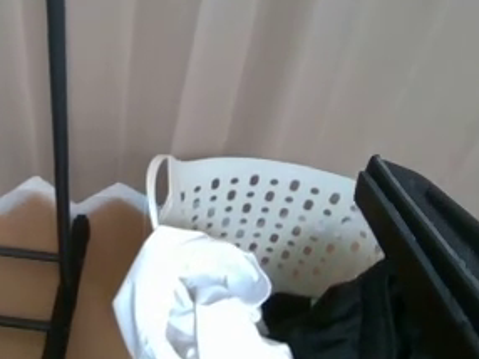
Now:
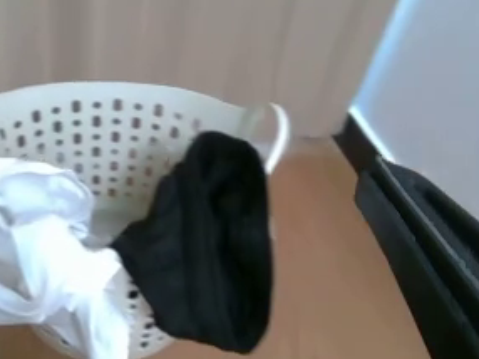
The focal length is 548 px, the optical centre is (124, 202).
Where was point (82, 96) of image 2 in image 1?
[262, 172]
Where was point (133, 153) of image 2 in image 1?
[296, 230]
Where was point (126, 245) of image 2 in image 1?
[299, 343]
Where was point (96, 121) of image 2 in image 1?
[269, 196]
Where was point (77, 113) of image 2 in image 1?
[253, 186]
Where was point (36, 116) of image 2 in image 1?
[214, 184]
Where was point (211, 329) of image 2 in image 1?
out of view
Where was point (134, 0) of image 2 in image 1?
[326, 87]
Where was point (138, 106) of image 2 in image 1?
[314, 190]
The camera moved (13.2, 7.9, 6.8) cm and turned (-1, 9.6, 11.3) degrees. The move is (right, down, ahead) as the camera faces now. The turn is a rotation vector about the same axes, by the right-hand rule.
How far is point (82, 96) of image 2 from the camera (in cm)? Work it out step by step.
In image 1: (262, 172)
Lens distortion: small
With the camera's turn undone = (262, 172) rotated by (1, -9.6, -11.3) degrees = (159, 146)
Parallax in x = 159 - 82 = 77 px
Pixels from centre = 159 - 124 = 35 px
Depth = (focal length * move right - pixels from centre * move ahead) / parallax = (548 * 13.2 - 35 * 6.8) / 77 = (7233.6 - 238) / 77 = 6995.6 / 77 = 90.9 cm
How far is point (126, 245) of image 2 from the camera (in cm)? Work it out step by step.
In image 1: (299, 343)
Lens distortion: small
With the camera's turn undone = (299, 343) rotated by (1, -9.6, -11.3) degrees = (224, 301)
Parallax in x = 224 - 126 = 98 px
Pixels from centre = 224 - 124 = 100 px
Depth = (focal length * move right - pixels from centre * move ahead) / parallax = (548 * 13.2 - 100 * 6.8) / 98 = (7233.6 - 680) / 98 = 6553.6 / 98 = 66.9 cm
